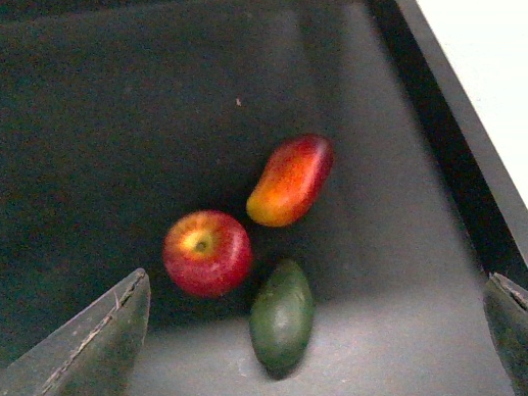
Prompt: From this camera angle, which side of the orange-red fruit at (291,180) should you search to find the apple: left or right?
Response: left

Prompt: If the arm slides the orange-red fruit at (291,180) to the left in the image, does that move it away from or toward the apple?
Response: toward

